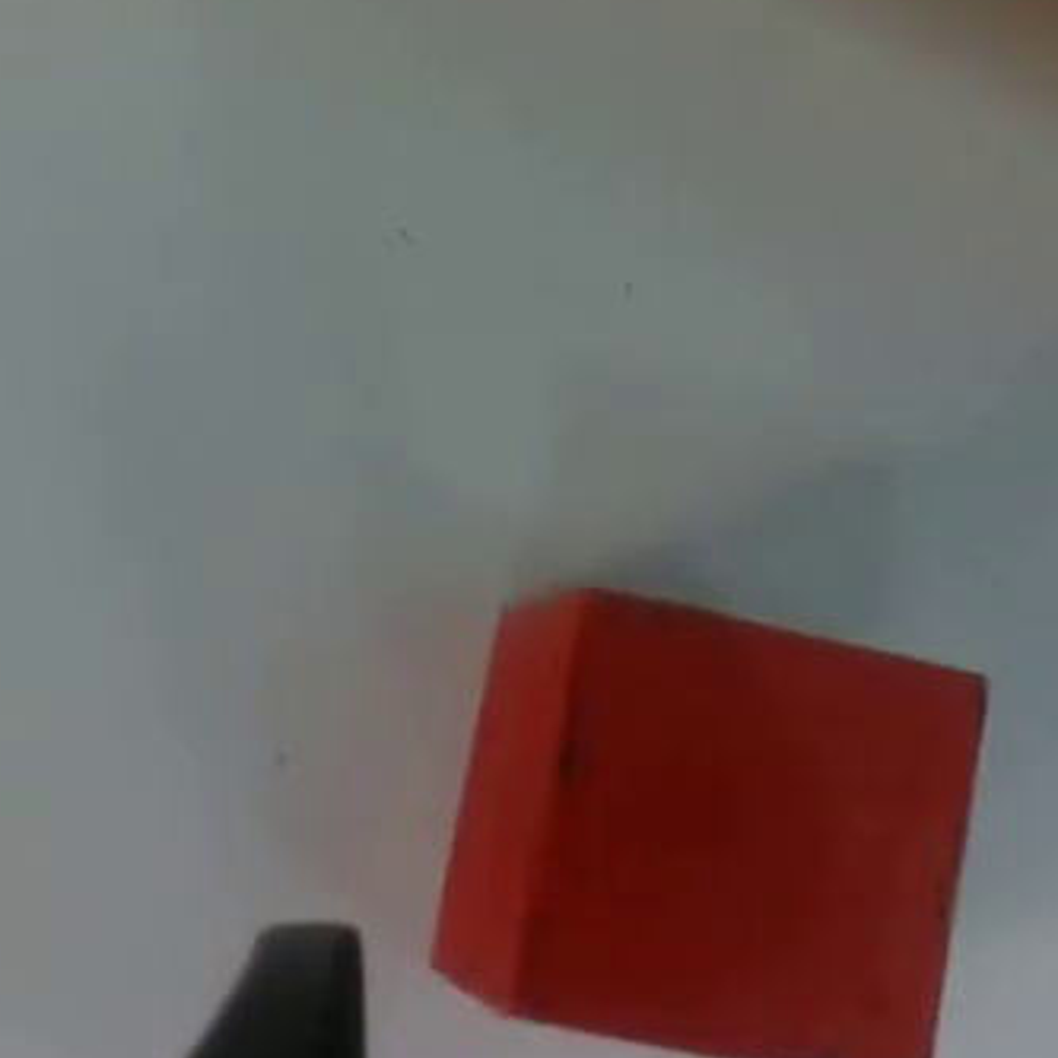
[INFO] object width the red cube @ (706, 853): 2.5 inches.
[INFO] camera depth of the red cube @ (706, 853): 8.6 inches.
